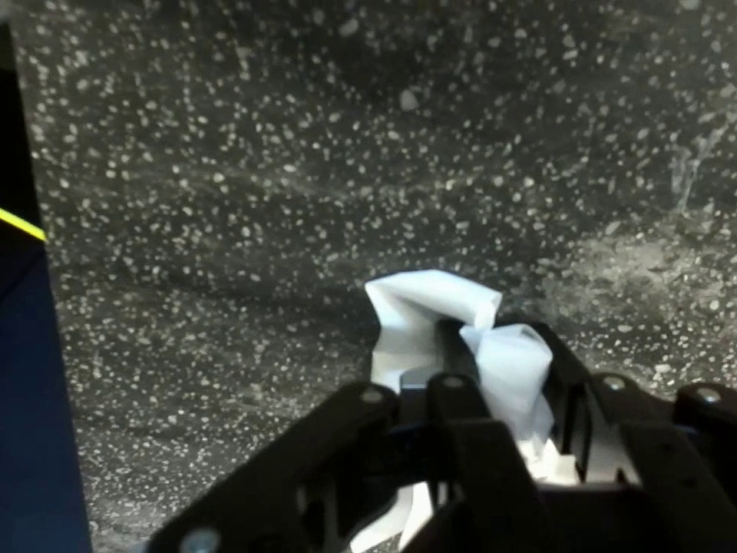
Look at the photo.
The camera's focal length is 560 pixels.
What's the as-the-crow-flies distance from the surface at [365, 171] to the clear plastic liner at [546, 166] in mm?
Not found
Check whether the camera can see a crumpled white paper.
Yes
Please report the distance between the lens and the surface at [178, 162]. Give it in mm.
145 mm
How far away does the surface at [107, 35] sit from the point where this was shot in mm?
127 mm
